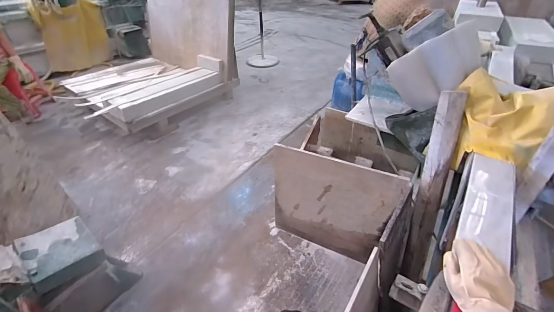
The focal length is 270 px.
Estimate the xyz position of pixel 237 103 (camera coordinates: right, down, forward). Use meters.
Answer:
(-0.387, -0.508, 2.595)

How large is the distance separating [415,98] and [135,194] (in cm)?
165.5

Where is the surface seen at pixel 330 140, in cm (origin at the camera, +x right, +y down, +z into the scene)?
(39.1, -11.5, 192.7)

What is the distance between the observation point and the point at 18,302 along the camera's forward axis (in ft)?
2.719

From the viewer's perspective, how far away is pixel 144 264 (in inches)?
53.24

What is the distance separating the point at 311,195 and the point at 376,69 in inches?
25.38

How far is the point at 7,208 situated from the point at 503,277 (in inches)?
65.20

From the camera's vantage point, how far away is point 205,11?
225.5 centimetres

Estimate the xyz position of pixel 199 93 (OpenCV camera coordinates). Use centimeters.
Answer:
(-69.9, -56.5, 240.4)

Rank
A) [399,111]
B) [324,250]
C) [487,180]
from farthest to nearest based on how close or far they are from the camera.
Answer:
[324,250]
[399,111]
[487,180]

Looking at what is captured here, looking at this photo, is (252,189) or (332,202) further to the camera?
(252,189)

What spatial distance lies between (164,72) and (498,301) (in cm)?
285.2

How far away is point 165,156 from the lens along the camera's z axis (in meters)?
2.019

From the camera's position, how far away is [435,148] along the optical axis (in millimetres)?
917

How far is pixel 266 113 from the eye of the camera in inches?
95.59

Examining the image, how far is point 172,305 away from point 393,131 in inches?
47.56

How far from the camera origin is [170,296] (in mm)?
1223

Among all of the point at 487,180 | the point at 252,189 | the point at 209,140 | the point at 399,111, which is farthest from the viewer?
the point at 209,140

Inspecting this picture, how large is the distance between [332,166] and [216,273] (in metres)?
0.780

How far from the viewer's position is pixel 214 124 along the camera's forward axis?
7.847 feet

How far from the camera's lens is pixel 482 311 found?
1.441ft

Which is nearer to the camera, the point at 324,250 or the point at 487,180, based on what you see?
the point at 487,180
